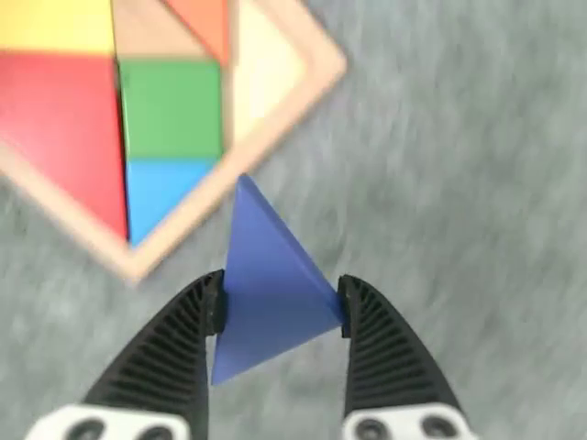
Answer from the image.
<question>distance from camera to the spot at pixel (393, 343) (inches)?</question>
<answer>3.8 in.</answer>
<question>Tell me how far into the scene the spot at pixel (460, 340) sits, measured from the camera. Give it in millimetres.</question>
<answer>214 mm.</answer>
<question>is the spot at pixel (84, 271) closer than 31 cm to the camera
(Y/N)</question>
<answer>Y.</answer>
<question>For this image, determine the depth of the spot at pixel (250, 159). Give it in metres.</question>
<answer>0.167 m.</answer>
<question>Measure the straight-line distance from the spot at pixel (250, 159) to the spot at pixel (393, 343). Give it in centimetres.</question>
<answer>9.8 cm.</answer>
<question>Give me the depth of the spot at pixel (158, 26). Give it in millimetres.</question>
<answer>149 mm.</answer>
